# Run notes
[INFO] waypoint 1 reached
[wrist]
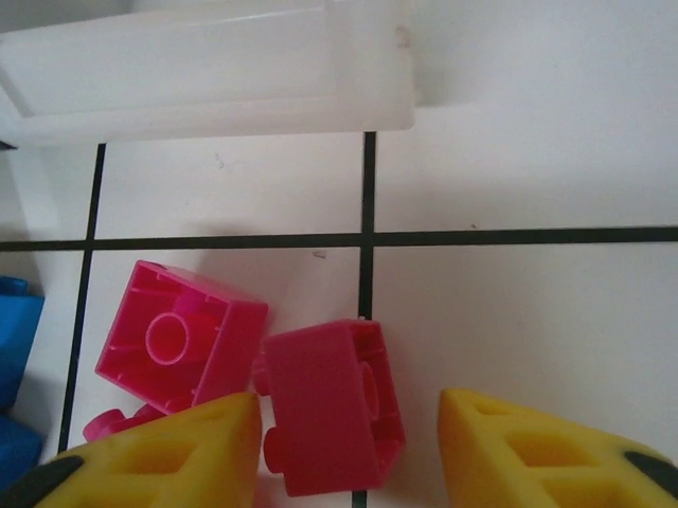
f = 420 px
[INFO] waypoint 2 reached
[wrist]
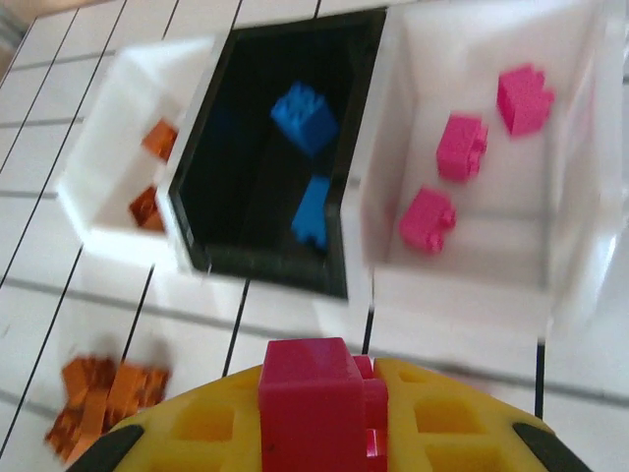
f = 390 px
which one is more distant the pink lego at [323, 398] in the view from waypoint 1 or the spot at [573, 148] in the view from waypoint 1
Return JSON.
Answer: {"estimate": "spot at [573, 148] in the view from waypoint 1"}
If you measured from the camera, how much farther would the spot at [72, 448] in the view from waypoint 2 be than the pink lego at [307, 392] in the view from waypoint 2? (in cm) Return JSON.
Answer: {"estimate_cm": 21}
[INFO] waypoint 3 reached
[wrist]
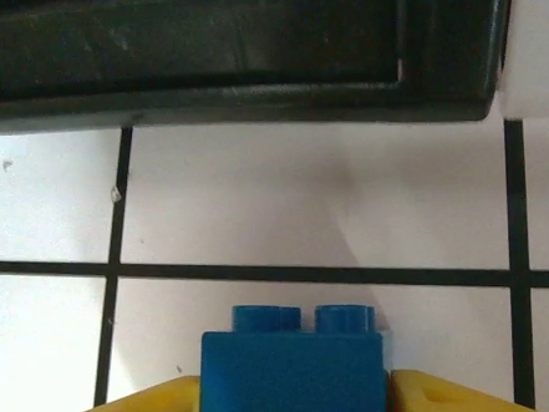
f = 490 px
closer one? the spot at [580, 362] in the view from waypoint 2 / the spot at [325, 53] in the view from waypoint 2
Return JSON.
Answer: {"estimate": "spot at [580, 362] in the view from waypoint 2"}
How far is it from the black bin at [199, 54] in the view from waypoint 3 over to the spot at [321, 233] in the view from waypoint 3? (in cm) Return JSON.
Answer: {"estimate_cm": 5}
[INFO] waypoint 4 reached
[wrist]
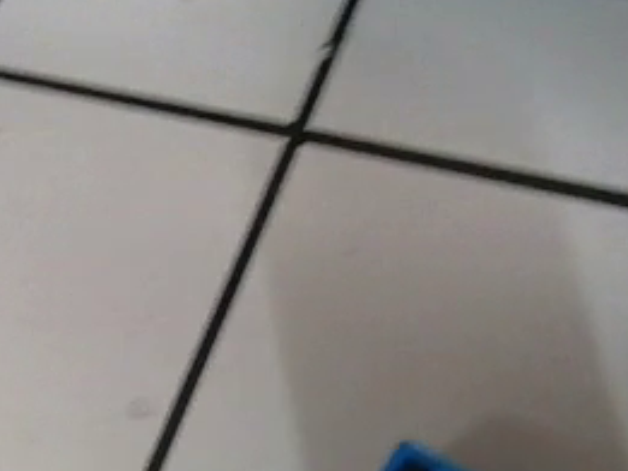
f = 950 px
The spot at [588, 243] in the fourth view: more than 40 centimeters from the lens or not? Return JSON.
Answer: {"estimate": false}
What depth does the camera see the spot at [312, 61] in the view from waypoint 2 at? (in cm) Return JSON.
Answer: {"estimate_cm": 28}
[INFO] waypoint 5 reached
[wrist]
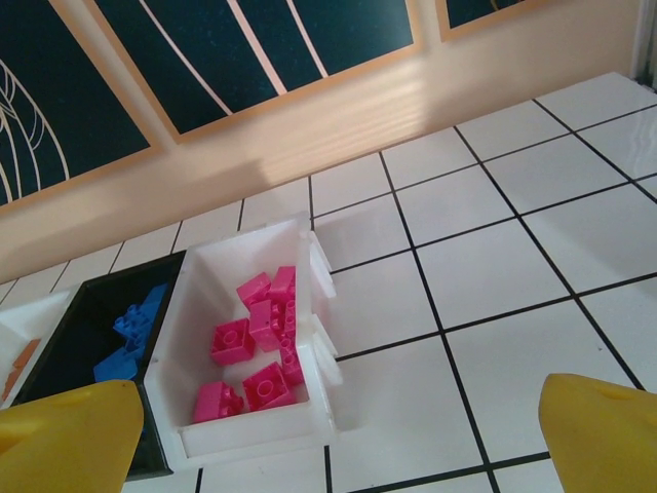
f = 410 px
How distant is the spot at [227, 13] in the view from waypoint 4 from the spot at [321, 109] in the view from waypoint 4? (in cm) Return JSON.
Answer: {"estimate_cm": 4}
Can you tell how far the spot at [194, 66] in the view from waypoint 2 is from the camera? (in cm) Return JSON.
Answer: {"estimate_cm": 33}
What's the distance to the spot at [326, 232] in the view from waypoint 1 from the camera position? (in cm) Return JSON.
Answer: {"estimate_cm": 12}
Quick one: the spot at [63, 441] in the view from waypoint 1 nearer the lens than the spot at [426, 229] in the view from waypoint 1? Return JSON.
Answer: {"estimate": false}
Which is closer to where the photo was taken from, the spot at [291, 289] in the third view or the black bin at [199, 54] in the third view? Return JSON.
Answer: {"estimate": "black bin at [199, 54] in the third view"}
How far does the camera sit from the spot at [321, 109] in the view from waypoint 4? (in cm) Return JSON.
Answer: {"estimate_cm": 22}
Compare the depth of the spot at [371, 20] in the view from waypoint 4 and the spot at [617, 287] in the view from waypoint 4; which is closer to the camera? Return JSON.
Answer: {"estimate": "spot at [617, 287] in the view from waypoint 4"}
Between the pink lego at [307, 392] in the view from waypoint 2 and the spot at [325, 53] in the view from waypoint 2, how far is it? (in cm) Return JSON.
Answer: {"estimate_cm": 26}
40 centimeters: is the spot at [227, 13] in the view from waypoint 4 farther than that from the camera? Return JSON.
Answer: {"estimate": false}
